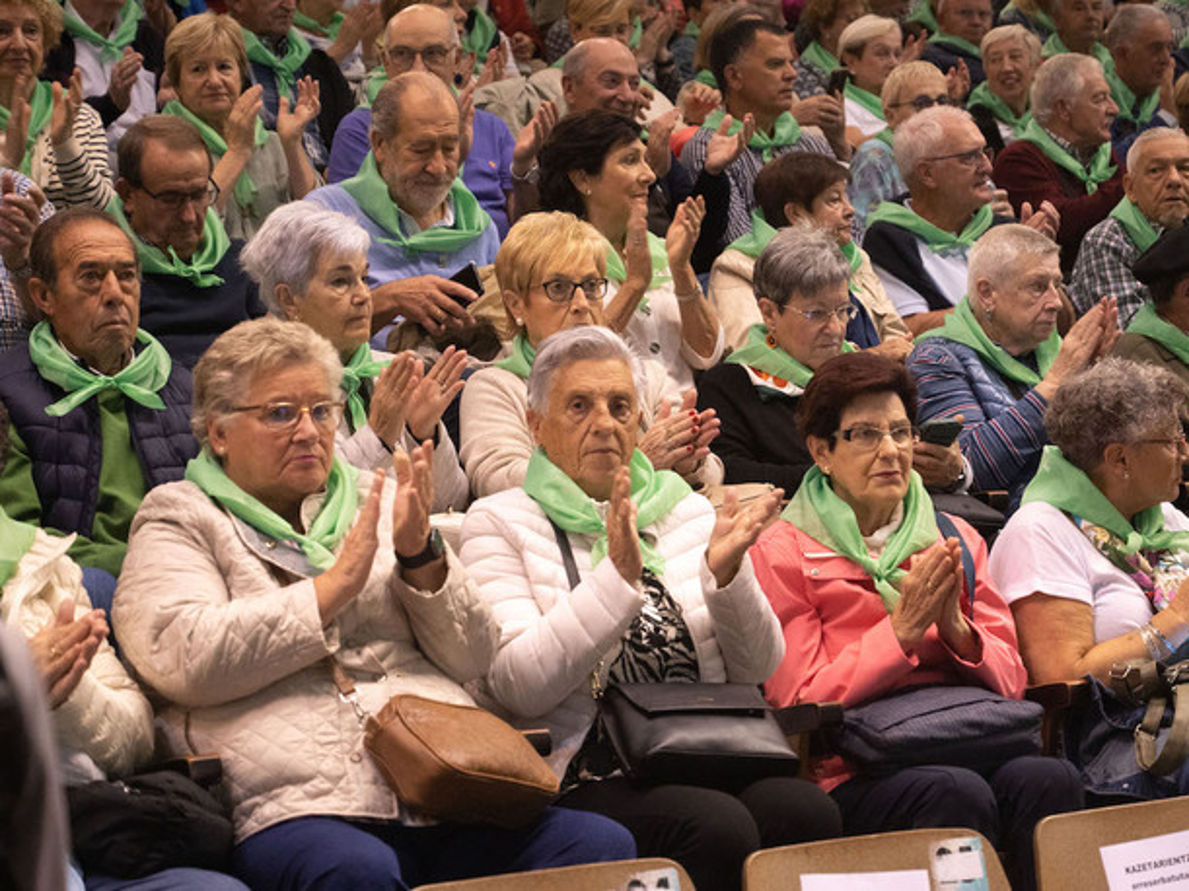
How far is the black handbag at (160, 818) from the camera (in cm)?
238.3
